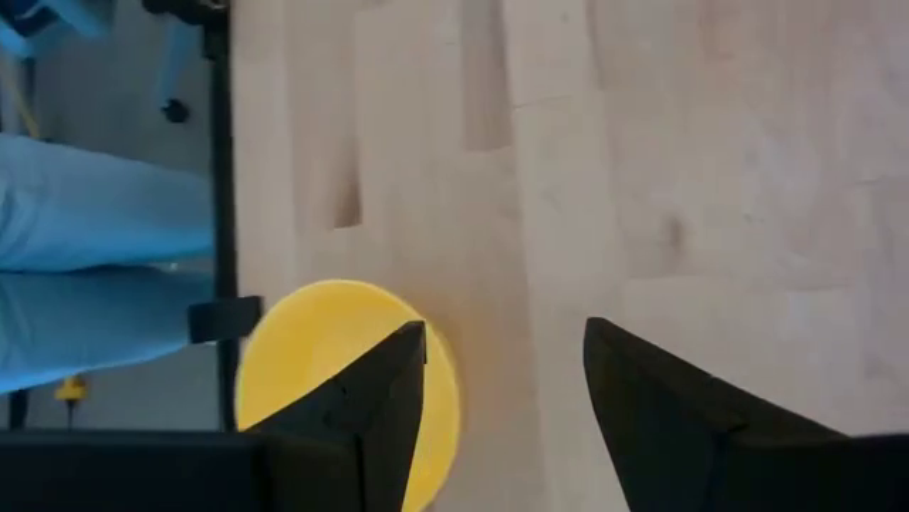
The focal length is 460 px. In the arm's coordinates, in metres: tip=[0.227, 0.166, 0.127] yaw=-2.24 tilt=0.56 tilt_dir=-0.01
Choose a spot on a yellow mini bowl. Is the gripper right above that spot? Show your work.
Yellow mini bowl: at (335, 317)
Where the gripper would land: (571, 316)
Offset right in the picture: about -0.126 m
Offset up in the picture: about -0.003 m
Picture right, in the arm's axes = (cos(yaw), sin(yaw)) = (cos(-2.24), sin(-2.24)) = (-0.620, -0.784)
Picture up, in the arm's axes = (-sin(yaw), cos(yaw)) = (0.784, -0.620)
Move = offset right * picture right + offset up * picture up = -0.126 * (-0.620, -0.784) + (-0.003) * (0.784, -0.620) = (0.076, 0.101) m
New position = tip + move = (0.227, 0.166) + (0.076, 0.101) = (0.303, 0.267) m
Distance to move = sqrt(0.076^2 + 0.101^2) = 0.126 m
Lined up (within 0.02 m)? 0.126 >= 0.02, so no
